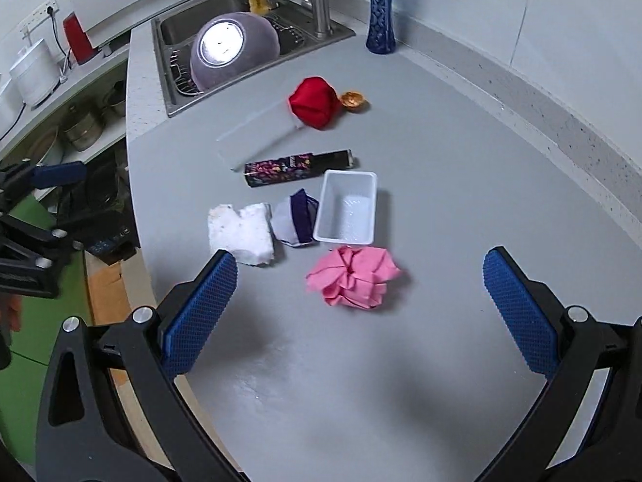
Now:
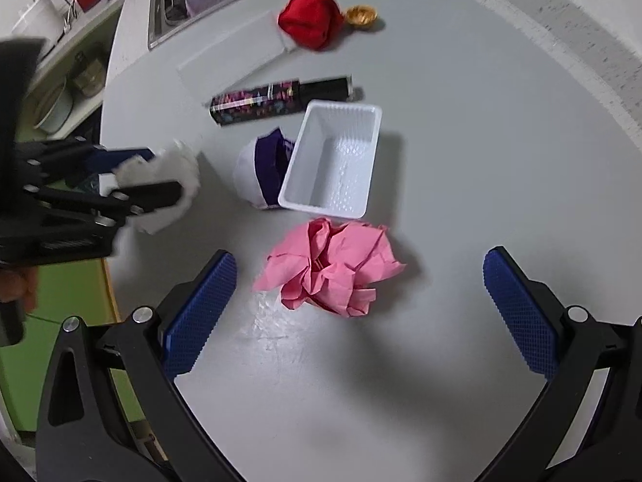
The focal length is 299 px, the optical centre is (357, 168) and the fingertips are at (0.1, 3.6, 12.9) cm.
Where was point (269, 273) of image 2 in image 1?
[314, 283]
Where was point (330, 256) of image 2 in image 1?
[354, 267]
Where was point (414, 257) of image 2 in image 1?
[406, 270]
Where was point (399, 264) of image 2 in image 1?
[398, 270]
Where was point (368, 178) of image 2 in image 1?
[371, 221]
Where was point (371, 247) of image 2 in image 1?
[380, 260]
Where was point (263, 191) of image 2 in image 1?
[297, 233]
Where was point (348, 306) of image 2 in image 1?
[369, 296]
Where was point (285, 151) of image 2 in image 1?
[308, 205]
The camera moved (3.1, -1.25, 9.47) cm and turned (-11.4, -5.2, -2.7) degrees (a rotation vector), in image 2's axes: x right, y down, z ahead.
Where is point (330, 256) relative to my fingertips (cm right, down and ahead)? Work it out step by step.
Match in image 1: (354, 267)
Lens distortion: small
With the camera's turn undone = (354, 267) rotated by (11.4, 5.2, 2.7) degrees = (378, 205)
Shift in y = 205 - 256 = -51 px
Pixels from centre = 205 - 168 = 37 px
Depth = (focal length * move down - pixels from centre * move ahead) / shift = (299 * (-1.25) - 37 * 9.47) / (-51) = (-373.75 - 350.39) / (-51) = -724.14 / (-51) = 14.2 cm
Right of the camera = (x - centre x) * depth / focal length = (330 - 357) * 14.2 / 299 = -1.3 cm
Down from the camera = (y - centre y) * depth / focal length = (256 - 168) * 14.2 / 299 = 4.2 cm
From the fingertips = (right, down, depth) - fingertips = (-1.3, 4.2, 14.2) - (0.1, 3.6, 12.9) = (-1.4, 0.6, 1.3) cm
Would the fingertips close on that exact spot? maybe
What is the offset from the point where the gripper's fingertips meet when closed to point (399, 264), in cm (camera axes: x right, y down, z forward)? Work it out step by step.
Match in image 1: (398, 270)
Lens distortion: small
With the camera's turn undone = (398, 270) rotated by (11.4, 5.2, 2.7) degrees = (420, 210)
Shift in y = 210 - 264 = -54 px
Pixels from centre = 210 - 168 = 42 px
Depth = (focal length * move down - pixels from centre * move ahead) / shift = (299 * (-1.25) - 42 * 9.47) / (-54) = (-373.75 - 397.74) / (-54) = -771.49 / (-54) = 14.3 cm
Right of the camera ≈ 2.1 cm
Down from the camera ≈ 4.8 cm
From the fingertips = (right, down, depth) - fingertips = (2.1, 4.8, 14.3) - (0.1, 3.6, 12.9) = (2.0, 1.2, 1.4) cm
Would the fingertips close on that exact spot? maybe
